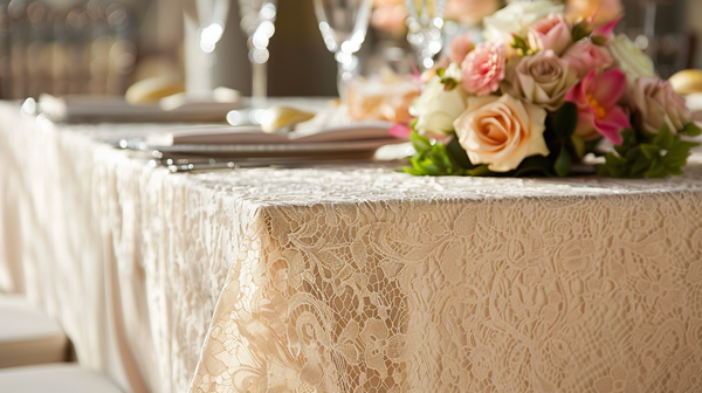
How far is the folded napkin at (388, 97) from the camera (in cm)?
182.0
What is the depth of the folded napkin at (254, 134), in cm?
156.8
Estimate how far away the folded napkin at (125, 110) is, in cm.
211.4
